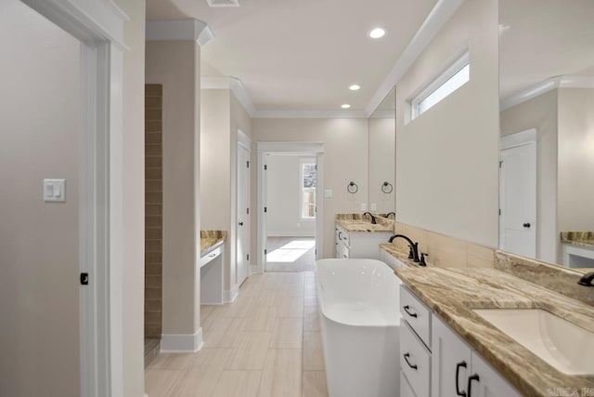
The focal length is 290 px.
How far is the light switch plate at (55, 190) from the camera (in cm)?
138.4
